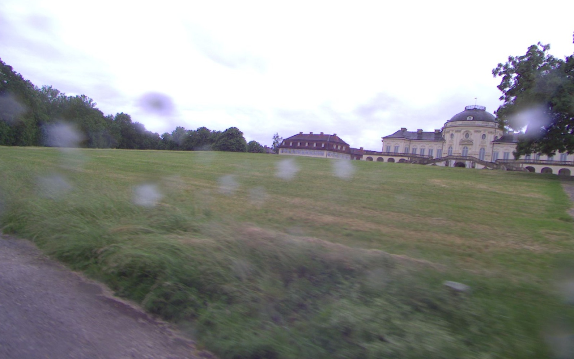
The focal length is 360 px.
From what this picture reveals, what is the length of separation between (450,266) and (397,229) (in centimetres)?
353

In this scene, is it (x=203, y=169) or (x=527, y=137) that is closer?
(x=203, y=169)

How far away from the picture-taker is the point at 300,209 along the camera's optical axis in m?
10.5

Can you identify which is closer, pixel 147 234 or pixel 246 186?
pixel 147 234

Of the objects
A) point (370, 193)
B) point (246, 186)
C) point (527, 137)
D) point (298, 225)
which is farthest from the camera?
point (527, 137)

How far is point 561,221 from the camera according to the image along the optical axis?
10.3 metres

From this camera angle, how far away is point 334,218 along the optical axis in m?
9.25

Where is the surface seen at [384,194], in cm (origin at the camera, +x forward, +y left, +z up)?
(1442, -401, -59)

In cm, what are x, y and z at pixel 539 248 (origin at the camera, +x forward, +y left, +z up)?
(738, -547, -143)

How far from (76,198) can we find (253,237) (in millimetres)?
4287

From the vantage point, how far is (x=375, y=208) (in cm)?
1091

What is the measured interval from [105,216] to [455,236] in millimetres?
7478

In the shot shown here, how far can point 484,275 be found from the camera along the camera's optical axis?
185 inches

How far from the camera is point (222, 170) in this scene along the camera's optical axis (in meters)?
23.5

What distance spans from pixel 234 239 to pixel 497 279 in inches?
149

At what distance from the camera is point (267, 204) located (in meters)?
11.0

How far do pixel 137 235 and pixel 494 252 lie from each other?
21.2 ft

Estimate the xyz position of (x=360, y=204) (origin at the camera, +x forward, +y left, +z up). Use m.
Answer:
(11.53, -2.42, -0.80)

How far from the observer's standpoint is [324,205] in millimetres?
11150

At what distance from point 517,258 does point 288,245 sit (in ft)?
14.3

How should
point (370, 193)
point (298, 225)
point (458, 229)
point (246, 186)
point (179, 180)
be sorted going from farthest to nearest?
point (179, 180) > point (246, 186) > point (370, 193) > point (458, 229) > point (298, 225)

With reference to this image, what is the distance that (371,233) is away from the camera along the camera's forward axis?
7.55 meters

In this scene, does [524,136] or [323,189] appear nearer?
[323,189]
